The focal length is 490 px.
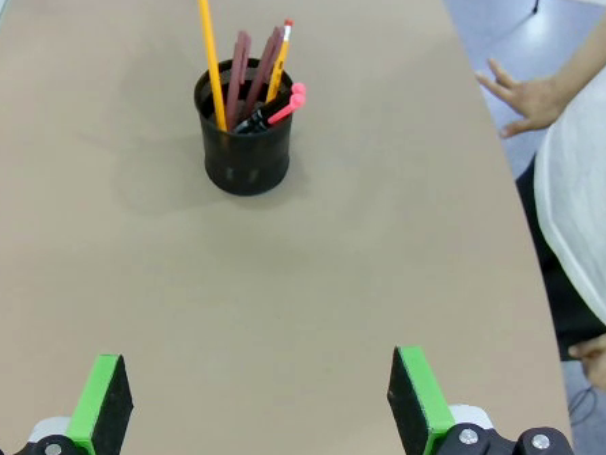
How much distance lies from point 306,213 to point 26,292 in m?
0.270

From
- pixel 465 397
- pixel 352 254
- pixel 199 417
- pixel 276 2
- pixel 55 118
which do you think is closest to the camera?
pixel 199 417

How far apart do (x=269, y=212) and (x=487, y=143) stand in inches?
9.94

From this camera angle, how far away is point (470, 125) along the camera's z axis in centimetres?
52.1

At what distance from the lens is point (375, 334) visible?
415mm

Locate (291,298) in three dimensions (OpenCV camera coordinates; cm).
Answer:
(-0.9, 6.1, 42.2)

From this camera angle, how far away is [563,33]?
2.075 metres

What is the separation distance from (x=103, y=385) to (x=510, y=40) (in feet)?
7.530

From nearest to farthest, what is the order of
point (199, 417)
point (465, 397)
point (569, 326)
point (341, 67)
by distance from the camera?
point (199, 417)
point (465, 397)
point (341, 67)
point (569, 326)

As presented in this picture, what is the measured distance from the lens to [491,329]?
425 mm

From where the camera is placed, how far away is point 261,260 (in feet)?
1.424

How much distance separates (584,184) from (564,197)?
0.133 feet

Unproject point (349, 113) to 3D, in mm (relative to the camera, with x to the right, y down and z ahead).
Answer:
(51, -120, 513)

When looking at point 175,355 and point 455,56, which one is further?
point 455,56

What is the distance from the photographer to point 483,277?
17.57 inches

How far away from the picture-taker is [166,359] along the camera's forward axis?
1.276 feet

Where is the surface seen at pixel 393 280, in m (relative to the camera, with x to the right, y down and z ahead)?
(0.081, 0.047, 0.438)

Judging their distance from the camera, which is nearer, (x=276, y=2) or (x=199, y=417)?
(x=199, y=417)

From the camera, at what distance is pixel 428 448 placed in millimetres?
99

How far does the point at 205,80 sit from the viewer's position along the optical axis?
39.2 centimetres

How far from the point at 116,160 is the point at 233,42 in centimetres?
19.9

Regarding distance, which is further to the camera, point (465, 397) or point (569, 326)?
point (569, 326)

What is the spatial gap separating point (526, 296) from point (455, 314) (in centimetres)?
7.9
